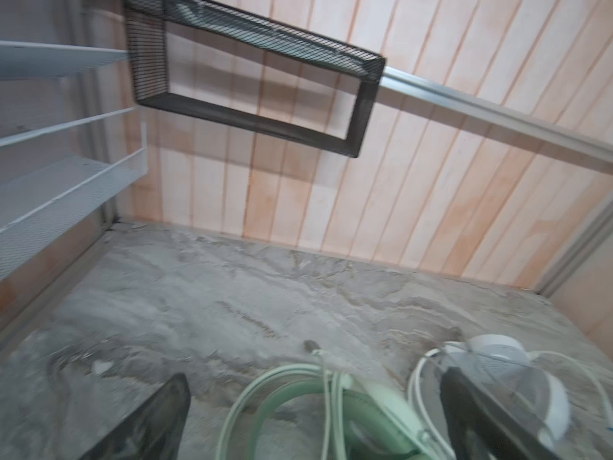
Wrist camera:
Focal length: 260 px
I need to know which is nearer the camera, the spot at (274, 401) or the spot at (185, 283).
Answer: the spot at (274, 401)
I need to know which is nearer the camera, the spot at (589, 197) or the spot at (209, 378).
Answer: the spot at (209, 378)
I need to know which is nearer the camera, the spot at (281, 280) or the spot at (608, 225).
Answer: the spot at (281, 280)
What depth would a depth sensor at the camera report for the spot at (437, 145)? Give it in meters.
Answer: 0.569 meters
